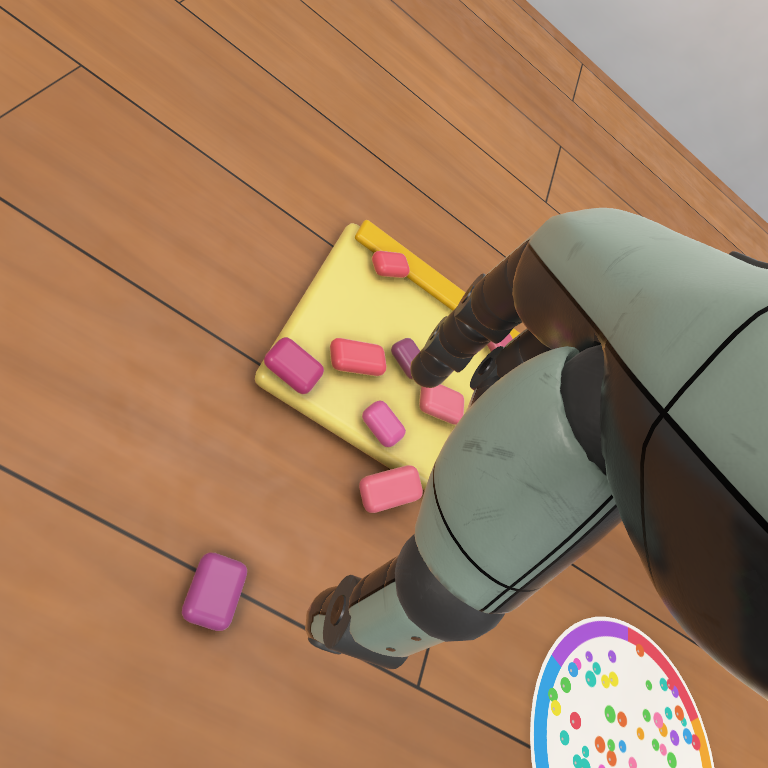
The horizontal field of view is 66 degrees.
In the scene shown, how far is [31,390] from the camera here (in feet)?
1.150

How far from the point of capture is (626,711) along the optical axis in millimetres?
468

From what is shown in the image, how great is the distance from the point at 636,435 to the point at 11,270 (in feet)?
1.353

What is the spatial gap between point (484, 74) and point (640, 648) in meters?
0.739

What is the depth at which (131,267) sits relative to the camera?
419mm

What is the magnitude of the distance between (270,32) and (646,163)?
0.672 meters

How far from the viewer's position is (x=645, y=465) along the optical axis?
0.069 m

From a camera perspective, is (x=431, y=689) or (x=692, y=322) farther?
(x=431, y=689)

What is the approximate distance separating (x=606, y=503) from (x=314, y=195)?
1.664 ft

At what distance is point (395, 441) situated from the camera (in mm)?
437

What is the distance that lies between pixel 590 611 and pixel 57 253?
495 millimetres

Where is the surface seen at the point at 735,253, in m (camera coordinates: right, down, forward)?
(0.057, -0.021, 0.096)

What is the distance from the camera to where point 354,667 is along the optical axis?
1.240ft

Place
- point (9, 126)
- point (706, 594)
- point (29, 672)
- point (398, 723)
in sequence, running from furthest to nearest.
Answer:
point (9, 126), point (398, 723), point (29, 672), point (706, 594)

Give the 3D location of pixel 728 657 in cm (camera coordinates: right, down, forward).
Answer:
(3.6, 2.9, 6.2)

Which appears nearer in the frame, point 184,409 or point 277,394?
point 184,409

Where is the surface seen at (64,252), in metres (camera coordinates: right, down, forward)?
(-0.216, -0.089, 0.398)

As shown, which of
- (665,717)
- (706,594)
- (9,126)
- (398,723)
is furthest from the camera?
(665,717)

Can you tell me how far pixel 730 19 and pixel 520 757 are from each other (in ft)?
4.336

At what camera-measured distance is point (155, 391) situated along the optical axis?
0.389 metres

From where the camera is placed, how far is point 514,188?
2.411 ft

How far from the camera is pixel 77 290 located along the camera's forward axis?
1.284 feet
